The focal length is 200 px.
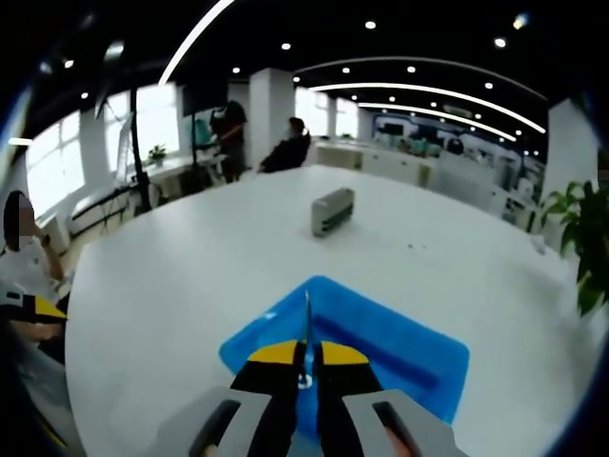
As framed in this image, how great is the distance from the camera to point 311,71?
3169 millimetres

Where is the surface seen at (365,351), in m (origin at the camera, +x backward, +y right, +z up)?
(-0.172, 0.058, -0.108)

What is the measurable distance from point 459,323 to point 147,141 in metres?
4.41

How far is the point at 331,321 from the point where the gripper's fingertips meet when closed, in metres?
0.08

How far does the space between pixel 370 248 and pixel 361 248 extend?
1.7 cm

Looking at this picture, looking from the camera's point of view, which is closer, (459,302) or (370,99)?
(459,302)

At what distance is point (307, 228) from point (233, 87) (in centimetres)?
451.3

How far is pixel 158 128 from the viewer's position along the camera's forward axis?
2.57 metres

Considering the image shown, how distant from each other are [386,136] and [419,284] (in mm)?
5030

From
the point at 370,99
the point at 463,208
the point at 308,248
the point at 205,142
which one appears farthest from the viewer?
the point at 370,99

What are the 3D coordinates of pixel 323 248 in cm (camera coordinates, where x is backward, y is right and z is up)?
(-34.1, 2.7, -1.1)

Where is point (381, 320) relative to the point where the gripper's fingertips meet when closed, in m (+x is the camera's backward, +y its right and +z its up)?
(-0.037, 0.062, -0.008)

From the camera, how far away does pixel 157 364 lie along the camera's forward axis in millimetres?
139

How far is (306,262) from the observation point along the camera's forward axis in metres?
0.31

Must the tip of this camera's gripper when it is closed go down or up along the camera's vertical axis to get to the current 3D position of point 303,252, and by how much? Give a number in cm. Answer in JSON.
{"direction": "up", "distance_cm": 4.4}

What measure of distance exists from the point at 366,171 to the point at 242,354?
2.61m

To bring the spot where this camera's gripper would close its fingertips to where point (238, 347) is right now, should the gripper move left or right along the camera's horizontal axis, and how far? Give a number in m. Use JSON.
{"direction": "left", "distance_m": 0.055}

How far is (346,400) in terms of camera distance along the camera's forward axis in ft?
0.17

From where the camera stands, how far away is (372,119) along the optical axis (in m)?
5.11

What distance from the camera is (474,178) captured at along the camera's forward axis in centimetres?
94.1

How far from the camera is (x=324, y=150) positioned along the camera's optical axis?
9.479 ft

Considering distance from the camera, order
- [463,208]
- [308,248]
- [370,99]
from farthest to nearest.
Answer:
1. [370,99]
2. [463,208]
3. [308,248]

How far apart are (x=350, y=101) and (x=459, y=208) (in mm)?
5714

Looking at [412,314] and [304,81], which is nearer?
[412,314]

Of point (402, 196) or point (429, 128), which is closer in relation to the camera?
point (402, 196)

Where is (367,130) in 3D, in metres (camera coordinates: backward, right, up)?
(-5.235, 1.830, 3.349)

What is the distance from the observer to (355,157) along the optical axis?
10.419 feet
